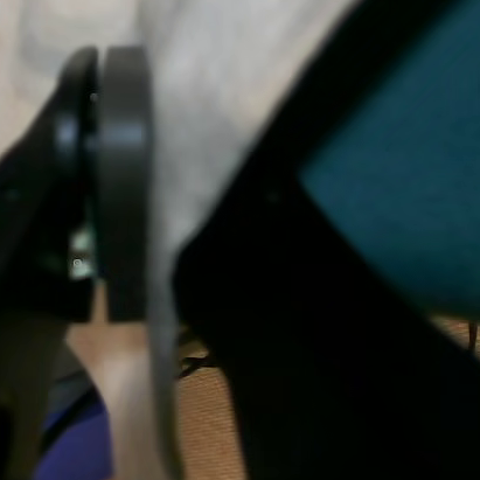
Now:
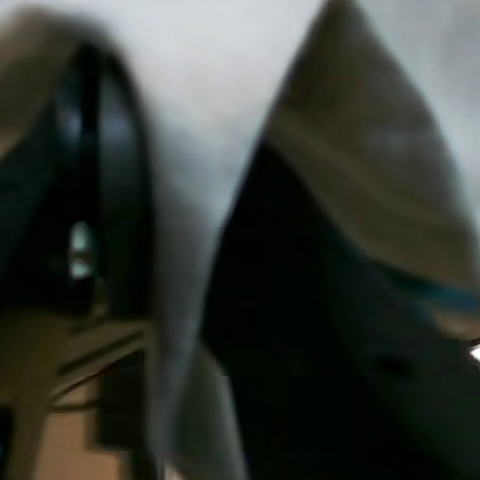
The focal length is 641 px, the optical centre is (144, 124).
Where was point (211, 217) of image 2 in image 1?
moved
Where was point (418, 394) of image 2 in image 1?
on the gripper
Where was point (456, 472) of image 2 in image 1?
on the gripper
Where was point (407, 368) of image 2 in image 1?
on the gripper
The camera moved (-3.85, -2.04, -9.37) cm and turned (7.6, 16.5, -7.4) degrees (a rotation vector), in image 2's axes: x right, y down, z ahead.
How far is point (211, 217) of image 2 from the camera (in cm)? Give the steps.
Match in image 1: it moved, so can't triangulate
Depth by eye ≈ 8.5 cm
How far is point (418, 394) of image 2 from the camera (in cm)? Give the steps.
Match in image 1: it moves with the camera, so can't triangulate
Depth by eye ≈ 5.3 cm
